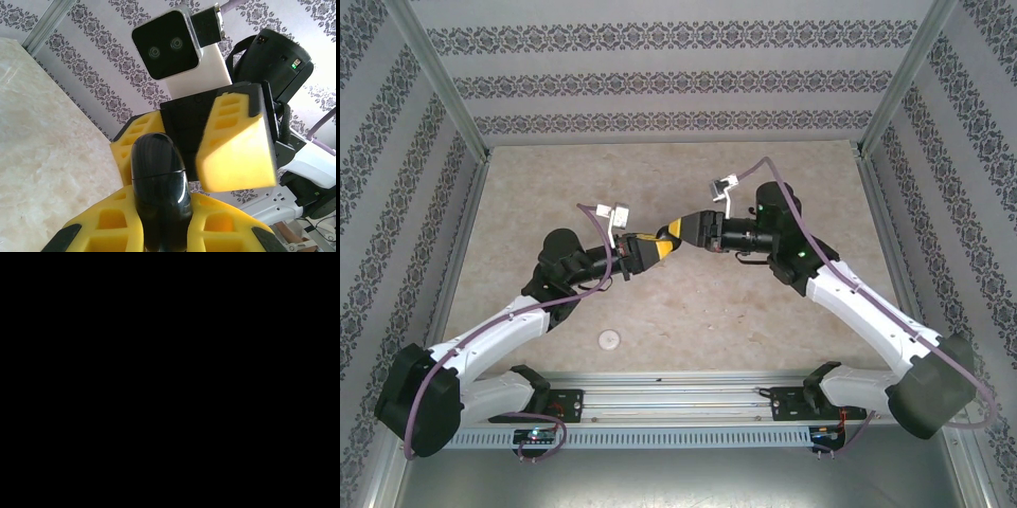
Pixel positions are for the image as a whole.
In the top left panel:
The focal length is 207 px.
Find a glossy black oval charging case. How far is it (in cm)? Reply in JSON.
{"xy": [158, 184], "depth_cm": 6.9}
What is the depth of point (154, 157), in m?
0.07
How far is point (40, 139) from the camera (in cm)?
47.2
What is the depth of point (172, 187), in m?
0.07
